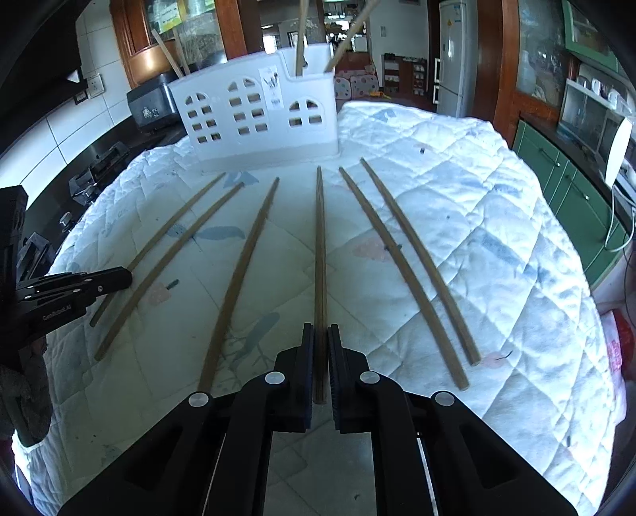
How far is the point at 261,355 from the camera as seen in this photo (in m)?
0.14

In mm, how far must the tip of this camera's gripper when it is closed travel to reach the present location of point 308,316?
25

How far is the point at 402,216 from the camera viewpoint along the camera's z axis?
196 millimetres

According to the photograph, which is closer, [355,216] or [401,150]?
[355,216]

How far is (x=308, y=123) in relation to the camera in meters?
0.24

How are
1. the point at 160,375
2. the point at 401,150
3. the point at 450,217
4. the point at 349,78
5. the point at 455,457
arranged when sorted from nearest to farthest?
1. the point at 455,457
2. the point at 160,375
3. the point at 450,217
4. the point at 401,150
5. the point at 349,78

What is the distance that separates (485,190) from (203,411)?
302 mm

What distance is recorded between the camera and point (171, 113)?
656 mm

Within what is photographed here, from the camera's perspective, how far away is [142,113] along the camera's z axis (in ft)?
2.04

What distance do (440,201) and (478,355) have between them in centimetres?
15.0

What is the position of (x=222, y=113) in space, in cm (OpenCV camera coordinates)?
(-10.9, -18.2, 22.5)

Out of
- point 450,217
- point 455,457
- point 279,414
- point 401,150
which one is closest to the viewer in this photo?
point 455,457

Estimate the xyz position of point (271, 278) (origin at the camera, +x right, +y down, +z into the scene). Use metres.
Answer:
(-0.033, 0.006, 0.173)

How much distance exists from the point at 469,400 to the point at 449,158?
0.922ft

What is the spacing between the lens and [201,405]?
0.202 ft

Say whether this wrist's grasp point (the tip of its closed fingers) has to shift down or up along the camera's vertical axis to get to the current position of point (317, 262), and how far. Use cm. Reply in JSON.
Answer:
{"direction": "up", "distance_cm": 4.2}

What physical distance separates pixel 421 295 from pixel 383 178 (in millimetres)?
145

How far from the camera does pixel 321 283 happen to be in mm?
166

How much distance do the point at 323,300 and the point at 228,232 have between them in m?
0.12

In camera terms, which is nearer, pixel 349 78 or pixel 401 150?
pixel 401 150

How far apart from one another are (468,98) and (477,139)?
1620 millimetres

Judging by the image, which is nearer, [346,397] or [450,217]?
[346,397]

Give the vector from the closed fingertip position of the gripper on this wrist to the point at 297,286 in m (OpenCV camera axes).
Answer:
(-0.014, -0.026, 0.038)

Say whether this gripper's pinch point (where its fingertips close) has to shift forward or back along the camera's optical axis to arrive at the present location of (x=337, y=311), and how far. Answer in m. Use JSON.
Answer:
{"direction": "forward", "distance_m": 0.023}

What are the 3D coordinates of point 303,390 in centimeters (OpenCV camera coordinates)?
(-0.5, 4.0, 7.5)

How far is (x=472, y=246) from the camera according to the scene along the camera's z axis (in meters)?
0.17

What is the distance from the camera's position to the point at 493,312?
0.13 metres
